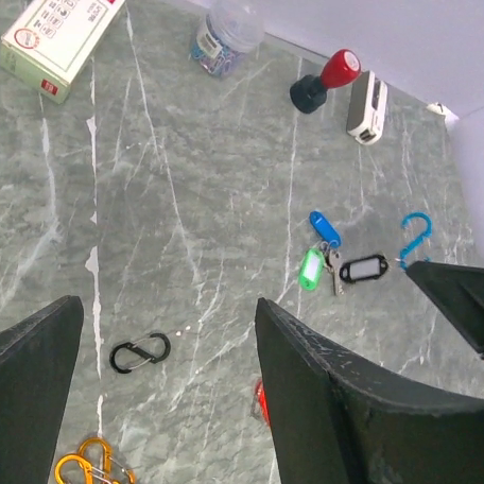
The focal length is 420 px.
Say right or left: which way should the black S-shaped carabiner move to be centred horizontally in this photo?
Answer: right
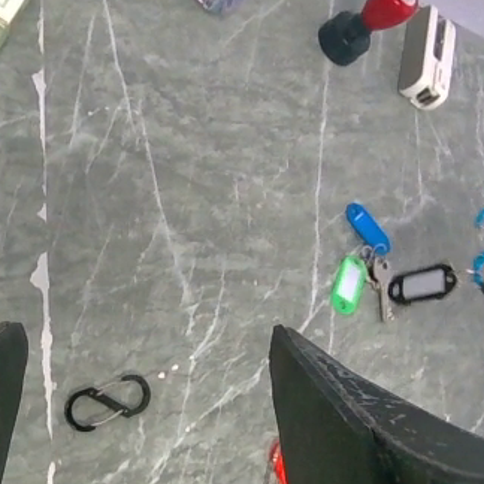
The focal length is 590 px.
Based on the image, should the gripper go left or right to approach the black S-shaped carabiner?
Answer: left
